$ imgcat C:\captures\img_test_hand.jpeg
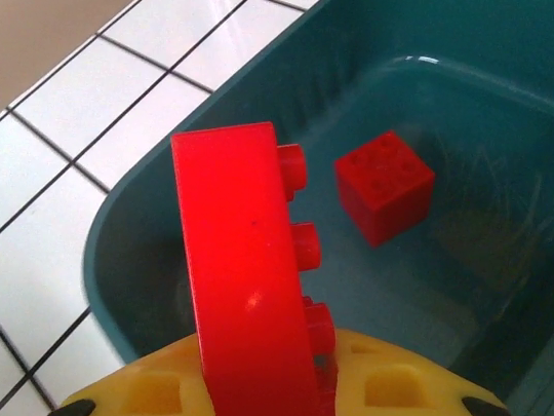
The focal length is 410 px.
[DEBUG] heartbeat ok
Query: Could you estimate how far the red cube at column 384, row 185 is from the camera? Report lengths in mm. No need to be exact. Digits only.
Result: 177
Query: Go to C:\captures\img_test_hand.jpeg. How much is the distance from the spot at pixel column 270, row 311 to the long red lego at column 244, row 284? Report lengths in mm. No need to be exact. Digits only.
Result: 6
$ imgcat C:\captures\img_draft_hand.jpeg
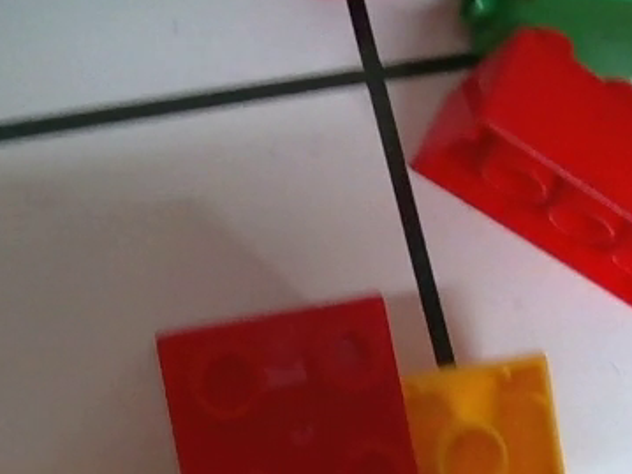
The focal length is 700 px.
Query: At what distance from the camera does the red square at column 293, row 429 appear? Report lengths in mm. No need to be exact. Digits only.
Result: 90
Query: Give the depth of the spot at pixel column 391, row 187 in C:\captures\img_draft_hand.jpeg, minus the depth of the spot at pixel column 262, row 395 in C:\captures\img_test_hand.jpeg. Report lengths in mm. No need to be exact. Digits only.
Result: 73
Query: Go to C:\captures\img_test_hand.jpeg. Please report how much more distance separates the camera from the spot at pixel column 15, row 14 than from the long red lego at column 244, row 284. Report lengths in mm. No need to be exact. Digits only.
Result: 292
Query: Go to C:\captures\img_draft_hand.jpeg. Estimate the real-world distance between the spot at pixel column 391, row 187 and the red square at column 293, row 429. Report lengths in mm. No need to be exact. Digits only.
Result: 65
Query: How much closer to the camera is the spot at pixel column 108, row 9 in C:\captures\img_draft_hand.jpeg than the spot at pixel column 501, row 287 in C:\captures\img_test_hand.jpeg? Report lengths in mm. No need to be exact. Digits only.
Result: 51
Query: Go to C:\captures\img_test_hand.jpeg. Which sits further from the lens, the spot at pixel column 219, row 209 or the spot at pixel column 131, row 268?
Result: spot at pixel column 131, row 268
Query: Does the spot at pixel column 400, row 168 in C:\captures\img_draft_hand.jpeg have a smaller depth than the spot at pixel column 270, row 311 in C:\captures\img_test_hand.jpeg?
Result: no
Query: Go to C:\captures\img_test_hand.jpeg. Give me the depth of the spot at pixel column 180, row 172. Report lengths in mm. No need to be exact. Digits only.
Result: 71
